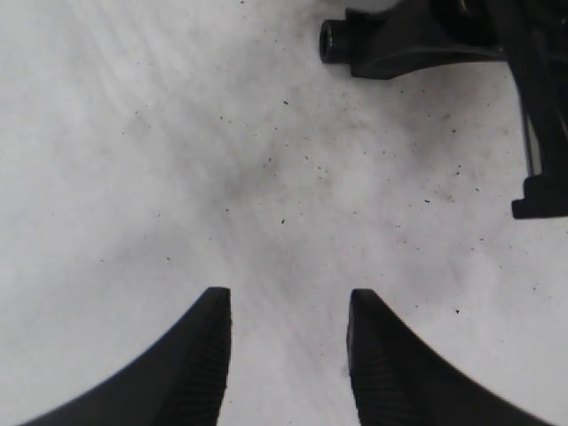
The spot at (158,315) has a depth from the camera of 0.184 m.
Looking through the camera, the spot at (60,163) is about 0.180 m away.
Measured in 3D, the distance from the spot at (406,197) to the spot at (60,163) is 0.149 m.
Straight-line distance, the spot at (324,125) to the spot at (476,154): 0.073 m.
